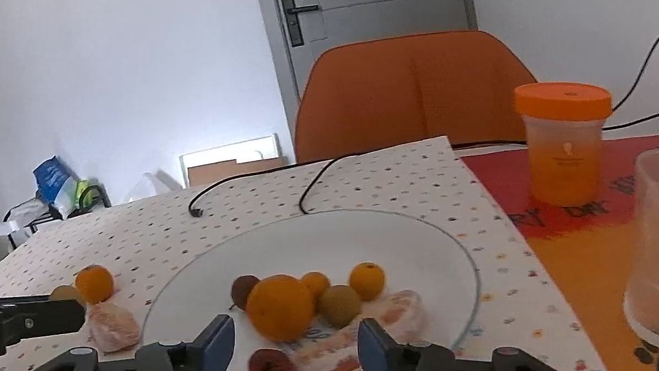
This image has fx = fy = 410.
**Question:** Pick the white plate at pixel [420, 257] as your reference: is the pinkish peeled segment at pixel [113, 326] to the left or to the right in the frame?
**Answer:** Left

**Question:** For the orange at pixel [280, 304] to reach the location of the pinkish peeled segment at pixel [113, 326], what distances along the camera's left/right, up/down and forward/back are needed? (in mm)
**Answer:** 132 millimeters to the left, then 31 millimeters down, then 47 millimeters forward

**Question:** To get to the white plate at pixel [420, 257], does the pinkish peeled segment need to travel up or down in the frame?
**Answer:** Up

